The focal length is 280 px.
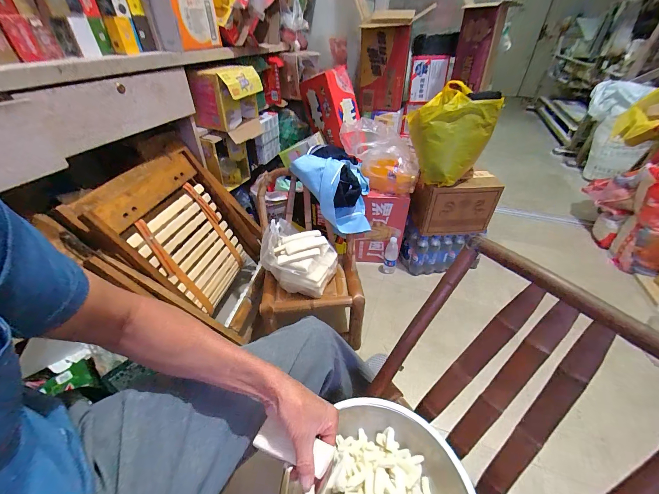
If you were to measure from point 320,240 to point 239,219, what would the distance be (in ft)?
1.437

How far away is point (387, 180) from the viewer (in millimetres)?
1236

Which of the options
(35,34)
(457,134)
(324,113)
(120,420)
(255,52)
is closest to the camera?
(120,420)

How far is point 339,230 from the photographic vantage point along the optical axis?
1032 mm

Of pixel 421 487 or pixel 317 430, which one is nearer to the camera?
pixel 317 430

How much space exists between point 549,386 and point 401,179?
917mm

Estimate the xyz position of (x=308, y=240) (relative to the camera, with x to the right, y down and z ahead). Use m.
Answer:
(-0.075, -0.024, 0.985)

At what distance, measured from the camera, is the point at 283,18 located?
1.424m

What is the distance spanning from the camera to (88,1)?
75.1 centimetres

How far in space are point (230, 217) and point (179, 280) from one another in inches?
13.92

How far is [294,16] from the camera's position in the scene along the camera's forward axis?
4.465ft

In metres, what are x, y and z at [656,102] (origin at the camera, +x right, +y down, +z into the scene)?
(1.613, -0.712, 1.365)

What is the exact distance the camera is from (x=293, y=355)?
515 mm

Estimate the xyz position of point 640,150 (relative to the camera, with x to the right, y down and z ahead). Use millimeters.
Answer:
(2104, -652, 1878)

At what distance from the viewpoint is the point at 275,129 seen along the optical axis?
4.983ft

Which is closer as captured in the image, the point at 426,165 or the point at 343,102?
the point at 426,165

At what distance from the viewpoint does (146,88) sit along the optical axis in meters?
0.864

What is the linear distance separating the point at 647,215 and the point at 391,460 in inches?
63.76

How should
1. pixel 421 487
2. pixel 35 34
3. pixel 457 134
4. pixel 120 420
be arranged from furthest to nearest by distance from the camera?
pixel 457 134, pixel 35 34, pixel 421 487, pixel 120 420

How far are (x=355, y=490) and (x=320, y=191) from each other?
0.808 metres

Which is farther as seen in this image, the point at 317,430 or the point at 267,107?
the point at 267,107

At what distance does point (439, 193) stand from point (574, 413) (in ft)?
2.907

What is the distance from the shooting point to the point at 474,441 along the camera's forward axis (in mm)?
539
